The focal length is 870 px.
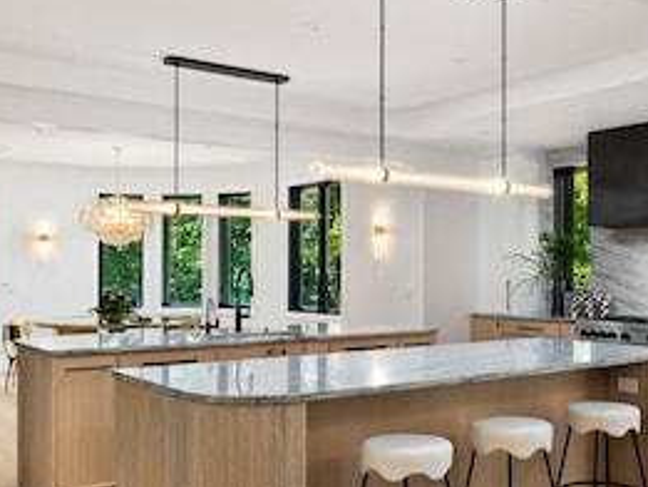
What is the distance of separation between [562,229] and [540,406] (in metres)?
4.78

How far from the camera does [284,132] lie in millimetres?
7656

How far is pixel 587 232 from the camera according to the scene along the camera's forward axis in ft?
27.5

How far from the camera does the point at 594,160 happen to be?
7.65 meters

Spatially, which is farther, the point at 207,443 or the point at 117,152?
the point at 117,152

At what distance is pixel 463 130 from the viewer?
763cm

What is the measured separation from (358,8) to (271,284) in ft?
18.0

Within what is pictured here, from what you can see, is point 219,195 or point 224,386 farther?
point 219,195

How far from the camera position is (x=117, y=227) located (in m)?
9.21

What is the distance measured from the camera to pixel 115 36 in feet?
18.6

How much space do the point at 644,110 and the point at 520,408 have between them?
3310mm

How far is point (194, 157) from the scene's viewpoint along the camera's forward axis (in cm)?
1081

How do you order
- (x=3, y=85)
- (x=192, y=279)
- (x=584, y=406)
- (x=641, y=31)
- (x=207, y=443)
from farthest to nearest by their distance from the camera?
1. (x=192, y=279)
2. (x=3, y=85)
3. (x=641, y=31)
4. (x=584, y=406)
5. (x=207, y=443)

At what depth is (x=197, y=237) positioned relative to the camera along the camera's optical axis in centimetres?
1218

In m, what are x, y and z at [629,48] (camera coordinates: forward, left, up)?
(5.65, -2.08, 1.32)

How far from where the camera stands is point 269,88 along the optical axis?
23.6ft

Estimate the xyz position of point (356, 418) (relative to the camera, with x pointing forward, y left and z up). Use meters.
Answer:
(3.80, -0.15, -0.75)

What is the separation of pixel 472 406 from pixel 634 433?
94cm

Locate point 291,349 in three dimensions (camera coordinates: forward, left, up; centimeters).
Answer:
(599, 20, -71)

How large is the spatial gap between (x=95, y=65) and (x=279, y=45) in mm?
1541

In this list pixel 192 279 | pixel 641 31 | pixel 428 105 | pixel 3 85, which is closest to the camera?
pixel 641 31

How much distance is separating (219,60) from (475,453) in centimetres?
349

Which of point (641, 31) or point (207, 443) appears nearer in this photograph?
point (207, 443)
